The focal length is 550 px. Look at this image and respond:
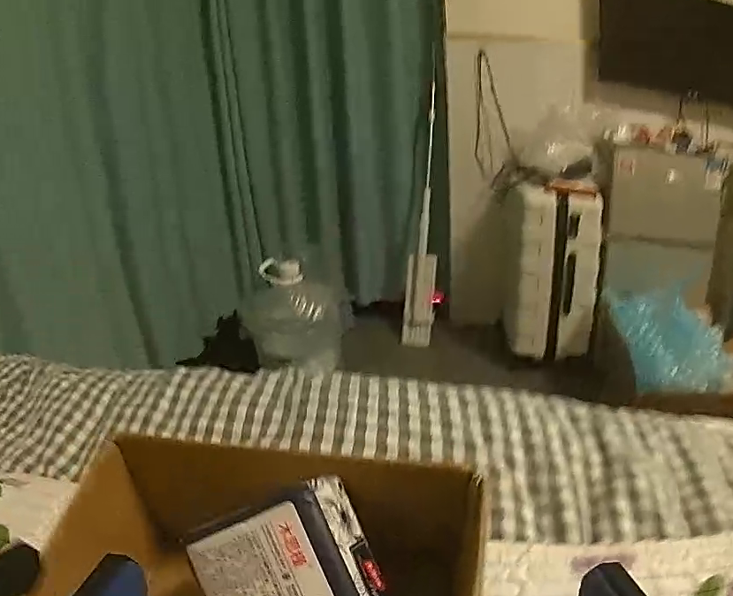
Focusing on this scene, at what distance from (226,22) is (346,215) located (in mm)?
952

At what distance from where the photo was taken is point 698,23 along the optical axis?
5.039 feet

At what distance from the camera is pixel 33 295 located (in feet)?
3.860

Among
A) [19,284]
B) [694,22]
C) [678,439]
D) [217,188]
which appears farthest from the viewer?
[217,188]

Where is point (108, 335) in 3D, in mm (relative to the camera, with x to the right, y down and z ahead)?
(-753, 85, 1470)

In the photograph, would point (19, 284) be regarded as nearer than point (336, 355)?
Yes

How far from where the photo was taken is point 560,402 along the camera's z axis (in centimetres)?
49.3

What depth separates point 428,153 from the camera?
204.7 cm

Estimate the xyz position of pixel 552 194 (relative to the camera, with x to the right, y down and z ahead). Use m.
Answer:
(0.554, -0.330, 1.570)

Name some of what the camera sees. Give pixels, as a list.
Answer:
- water jug (291, 327)

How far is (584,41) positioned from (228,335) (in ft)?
5.690

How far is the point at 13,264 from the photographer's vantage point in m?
1.108

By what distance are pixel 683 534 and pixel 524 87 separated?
1830 millimetres

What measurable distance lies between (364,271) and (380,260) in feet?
0.268

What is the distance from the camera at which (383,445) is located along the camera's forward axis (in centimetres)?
43.7

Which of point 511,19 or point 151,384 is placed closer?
point 151,384

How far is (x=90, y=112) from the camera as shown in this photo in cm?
135.5

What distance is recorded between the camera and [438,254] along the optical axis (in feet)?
7.102
